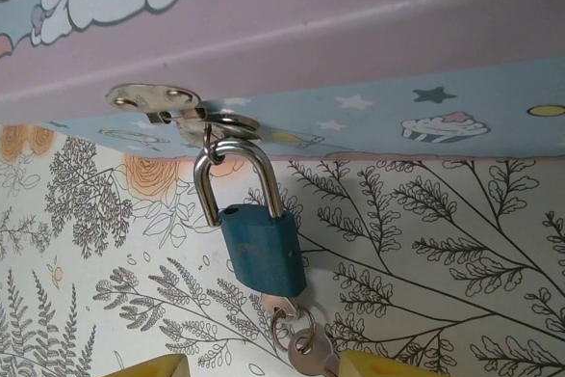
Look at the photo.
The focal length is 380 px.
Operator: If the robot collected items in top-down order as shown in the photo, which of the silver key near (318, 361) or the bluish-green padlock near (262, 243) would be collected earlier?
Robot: The bluish-green padlock.
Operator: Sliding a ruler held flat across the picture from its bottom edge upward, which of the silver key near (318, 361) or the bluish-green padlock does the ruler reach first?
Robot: The silver key.
